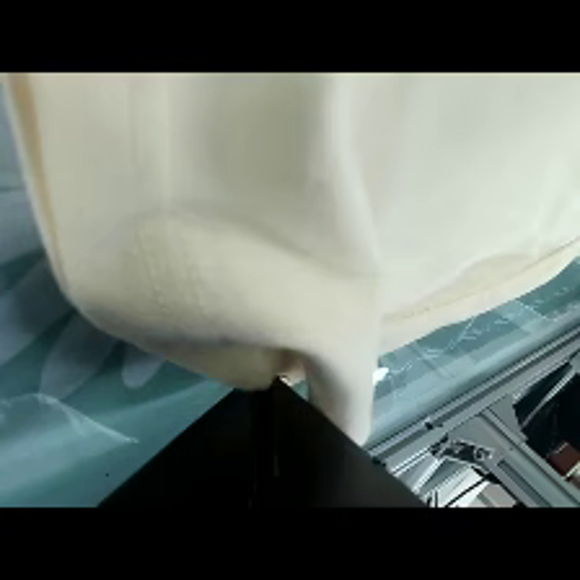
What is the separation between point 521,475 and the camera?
1.055 feet

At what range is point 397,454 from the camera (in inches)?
12.61

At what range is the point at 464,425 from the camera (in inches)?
13.13

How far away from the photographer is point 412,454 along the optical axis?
0.319m

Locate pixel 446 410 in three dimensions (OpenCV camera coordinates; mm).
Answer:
(94, 59, 333)

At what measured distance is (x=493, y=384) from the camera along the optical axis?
0.352 metres

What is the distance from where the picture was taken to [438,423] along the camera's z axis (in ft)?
1.076

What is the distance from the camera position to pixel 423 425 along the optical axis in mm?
328

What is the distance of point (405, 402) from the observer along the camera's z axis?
11.37 inches

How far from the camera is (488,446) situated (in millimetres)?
325

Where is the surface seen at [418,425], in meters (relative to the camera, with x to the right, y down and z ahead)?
(0.078, 0.067, 0.328)
